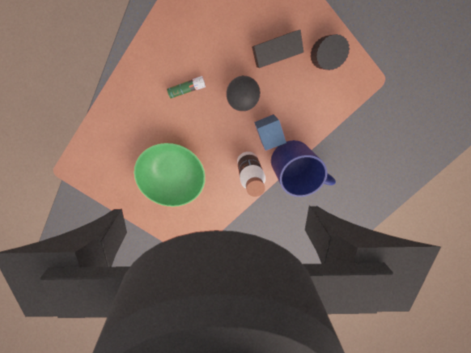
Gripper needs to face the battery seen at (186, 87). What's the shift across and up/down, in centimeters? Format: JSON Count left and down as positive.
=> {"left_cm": 4.6, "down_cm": -4.3}
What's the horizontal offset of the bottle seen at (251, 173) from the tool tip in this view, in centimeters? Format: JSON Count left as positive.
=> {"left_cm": -6.2}
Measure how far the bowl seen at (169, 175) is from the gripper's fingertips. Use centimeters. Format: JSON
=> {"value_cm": 37.2}
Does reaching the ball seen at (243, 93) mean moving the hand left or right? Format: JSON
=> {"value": "right"}
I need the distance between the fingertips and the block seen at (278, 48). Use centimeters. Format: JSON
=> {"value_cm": 33.3}
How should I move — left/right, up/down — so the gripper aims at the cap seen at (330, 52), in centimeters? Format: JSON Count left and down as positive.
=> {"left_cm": -18.0, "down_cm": -9.6}
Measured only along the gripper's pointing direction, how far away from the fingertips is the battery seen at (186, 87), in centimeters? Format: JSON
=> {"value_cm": 31.6}
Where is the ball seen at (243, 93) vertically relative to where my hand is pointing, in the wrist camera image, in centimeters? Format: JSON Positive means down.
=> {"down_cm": -3.8}
